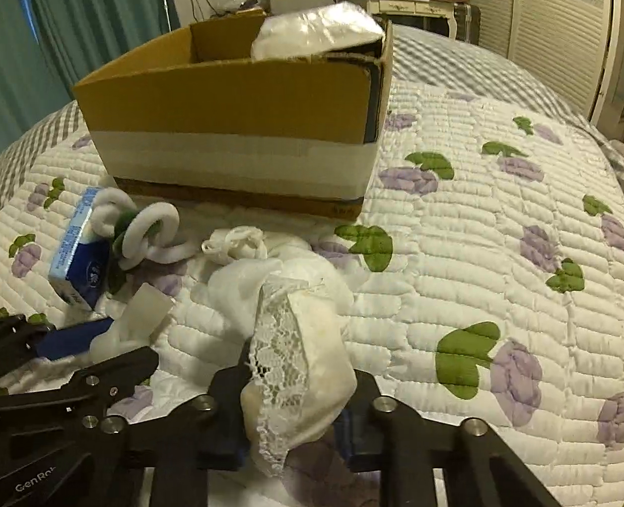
Operator: From where the camera sits, does point (29, 250) lie nearer than point (213, 267)?
Robot: No.
Operator: Determine whether point (477, 158) or point (266, 53) is closer to the camera.
Robot: Point (266, 53).
Operator: checking depth order, point (148, 64) or point (245, 161) nearer the camera?
Robot: Point (245, 161).
Operator: What is the distance between point (236, 254) and point (245, 161), measured point to point? I need it in centimetres.
Robot: 5.9 centimetres.
Operator: need distance point (213, 267) to point (477, 158)
I need it in centimetres.
Robot: 23.8 centimetres.
Operator: camera to point (236, 254) distance pls
I need it in centimetres.
Robot: 16.4 centimetres.
Operator: Please compute the straight-line distance between point (266, 53) and point (29, 250). I need it in centimetres.
Robot: 30.9 centimetres.
